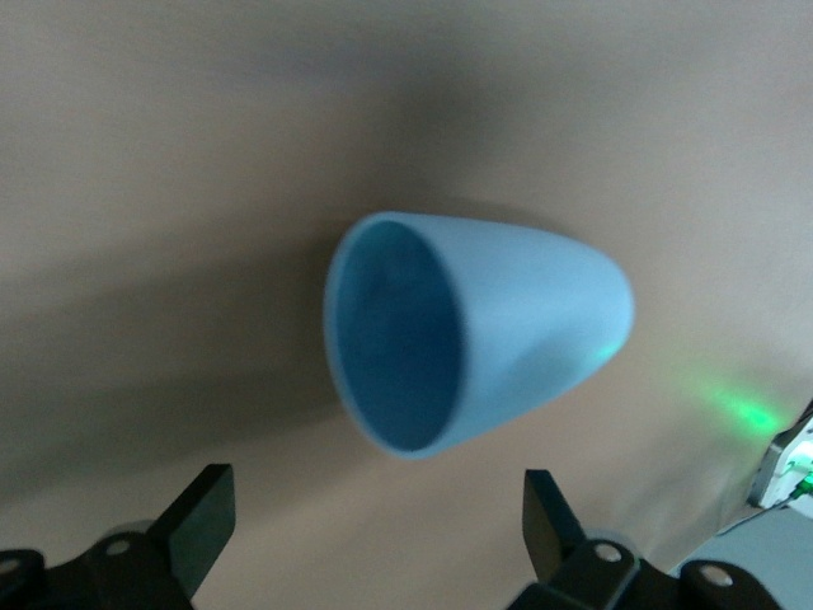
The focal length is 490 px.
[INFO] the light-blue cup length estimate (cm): 12
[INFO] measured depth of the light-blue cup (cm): 16
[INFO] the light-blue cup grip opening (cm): 7
